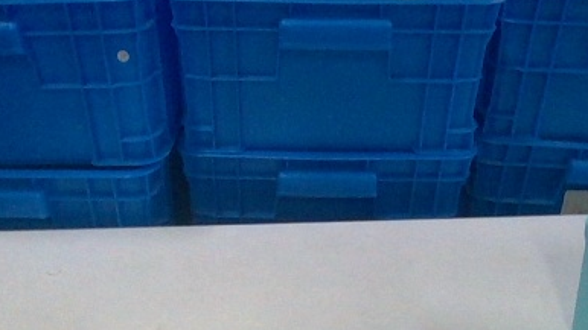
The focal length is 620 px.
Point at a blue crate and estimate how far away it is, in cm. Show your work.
Position in the image: (346, 70)
Edge pixels: (180, 45), (485, 45)
Size in the image = 485 − 180 = 305 px
Actual size ≈ 29.0 cm
Depth = focal length × actual size / size in the image = 620 × 29.0 / 305 = 59.0 cm
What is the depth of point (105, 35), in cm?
53.3
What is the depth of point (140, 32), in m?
0.541
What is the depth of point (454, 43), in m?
0.586
